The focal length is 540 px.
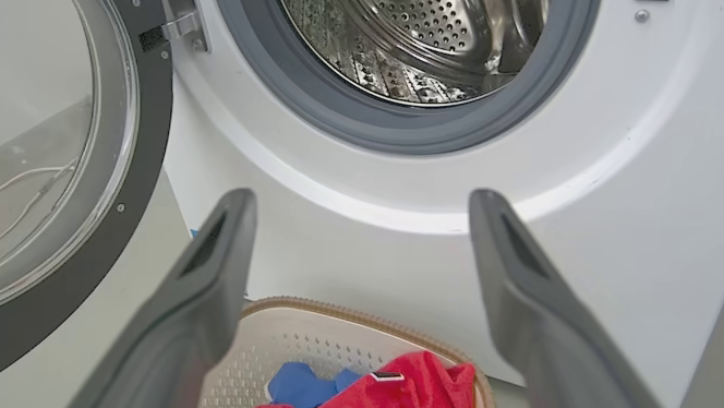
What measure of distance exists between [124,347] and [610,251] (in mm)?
462

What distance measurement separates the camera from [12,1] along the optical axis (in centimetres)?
40.5

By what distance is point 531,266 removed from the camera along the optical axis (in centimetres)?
9.1

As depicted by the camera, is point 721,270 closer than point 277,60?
Yes

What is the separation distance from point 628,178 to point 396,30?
0.519 m

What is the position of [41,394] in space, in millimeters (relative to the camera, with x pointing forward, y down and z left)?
(724, 258, 434)

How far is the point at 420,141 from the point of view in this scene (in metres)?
0.500

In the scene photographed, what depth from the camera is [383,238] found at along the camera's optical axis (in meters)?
0.575

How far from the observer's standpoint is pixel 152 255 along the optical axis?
0.904m

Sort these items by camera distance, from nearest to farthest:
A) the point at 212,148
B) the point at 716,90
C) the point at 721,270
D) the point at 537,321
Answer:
1. the point at 537,321
2. the point at 716,90
3. the point at 721,270
4. the point at 212,148

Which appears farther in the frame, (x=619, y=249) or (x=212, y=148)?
(x=212, y=148)

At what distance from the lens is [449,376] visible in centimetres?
51.3

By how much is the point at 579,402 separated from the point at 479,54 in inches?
31.94

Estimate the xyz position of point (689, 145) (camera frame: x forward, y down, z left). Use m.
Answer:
(0.383, -0.042, -0.234)

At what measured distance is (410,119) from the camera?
1.676 feet

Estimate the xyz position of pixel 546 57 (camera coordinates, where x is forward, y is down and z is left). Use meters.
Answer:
(0.404, -0.112, -0.140)

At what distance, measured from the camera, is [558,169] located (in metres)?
0.457

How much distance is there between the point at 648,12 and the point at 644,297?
0.823 feet

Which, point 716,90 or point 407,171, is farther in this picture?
point 407,171

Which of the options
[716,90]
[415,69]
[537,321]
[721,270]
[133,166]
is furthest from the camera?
[415,69]

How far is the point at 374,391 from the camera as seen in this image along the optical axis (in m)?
0.504

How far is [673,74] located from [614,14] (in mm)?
59

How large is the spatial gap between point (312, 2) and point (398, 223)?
405mm
